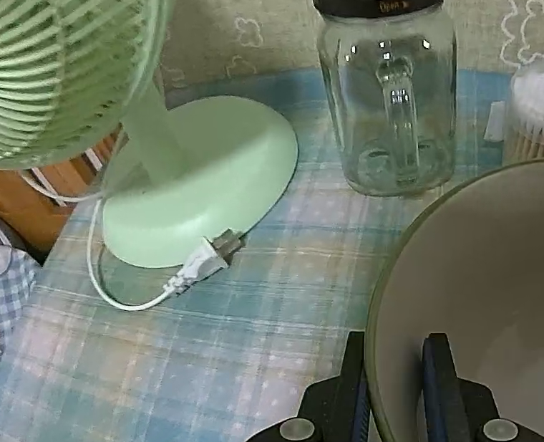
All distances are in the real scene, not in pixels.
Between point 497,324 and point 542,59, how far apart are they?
0.271 meters

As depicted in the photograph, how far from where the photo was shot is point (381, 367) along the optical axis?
9.6cm

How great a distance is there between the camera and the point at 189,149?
1.094 feet

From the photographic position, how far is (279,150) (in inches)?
12.52

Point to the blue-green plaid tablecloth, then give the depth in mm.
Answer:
[160, 353], 255 mm

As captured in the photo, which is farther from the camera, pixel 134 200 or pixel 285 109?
pixel 285 109

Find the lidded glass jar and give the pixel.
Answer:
(385, 95)

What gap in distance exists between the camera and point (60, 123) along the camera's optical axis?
0.183 meters

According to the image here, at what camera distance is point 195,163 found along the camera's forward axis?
32.2 cm

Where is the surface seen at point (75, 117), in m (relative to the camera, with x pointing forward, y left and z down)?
(0.185, 0.093, -0.046)

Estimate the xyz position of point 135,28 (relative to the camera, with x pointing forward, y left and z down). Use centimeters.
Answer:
(16.0, 5.9, -7.5)

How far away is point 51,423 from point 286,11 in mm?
353

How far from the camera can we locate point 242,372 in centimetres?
23.1

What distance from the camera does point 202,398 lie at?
8.98 inches

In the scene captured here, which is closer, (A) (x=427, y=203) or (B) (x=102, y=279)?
(A) (x=427, y=203)

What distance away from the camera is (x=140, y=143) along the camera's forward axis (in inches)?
11.89

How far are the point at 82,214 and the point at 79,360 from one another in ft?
0.459

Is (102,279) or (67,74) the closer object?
(67,74)

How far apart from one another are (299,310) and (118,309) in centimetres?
13.0
